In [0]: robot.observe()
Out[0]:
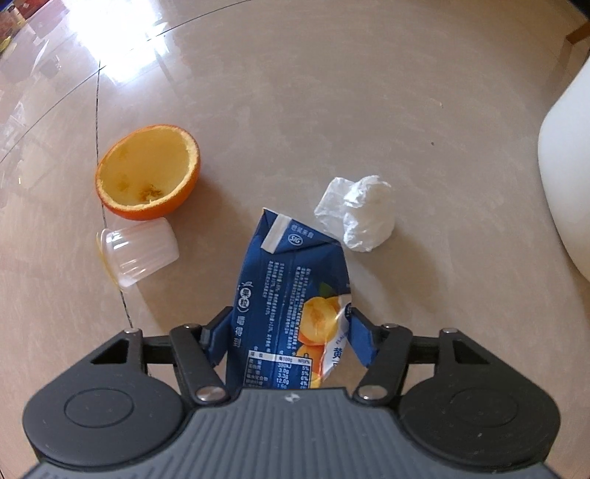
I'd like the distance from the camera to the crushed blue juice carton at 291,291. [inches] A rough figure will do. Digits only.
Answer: 5
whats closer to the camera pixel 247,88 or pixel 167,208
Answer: pixel 167,208
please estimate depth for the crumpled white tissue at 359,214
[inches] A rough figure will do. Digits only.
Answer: 6
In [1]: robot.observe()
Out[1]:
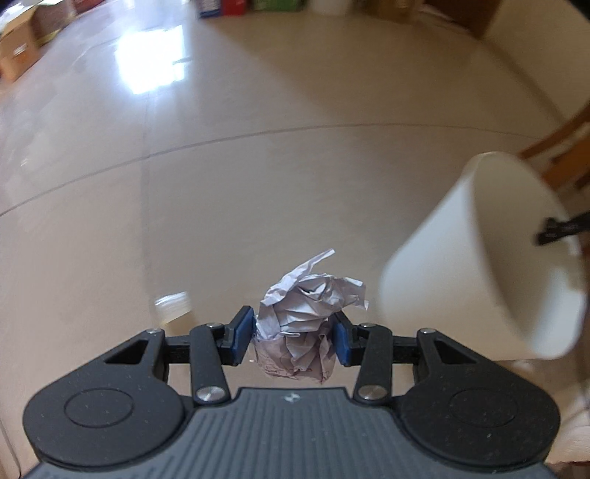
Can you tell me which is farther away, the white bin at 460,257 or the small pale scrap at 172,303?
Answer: small pale scrap
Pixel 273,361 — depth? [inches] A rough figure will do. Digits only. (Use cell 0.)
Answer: 5
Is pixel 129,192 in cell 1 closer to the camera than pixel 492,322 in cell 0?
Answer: No
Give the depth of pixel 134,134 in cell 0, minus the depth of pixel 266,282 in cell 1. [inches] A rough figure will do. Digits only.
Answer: -11
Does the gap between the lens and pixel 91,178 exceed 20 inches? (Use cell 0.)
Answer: No
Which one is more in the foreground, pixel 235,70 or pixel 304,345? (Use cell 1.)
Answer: pixel 304,345
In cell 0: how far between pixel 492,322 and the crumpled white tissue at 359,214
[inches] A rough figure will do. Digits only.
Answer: 5
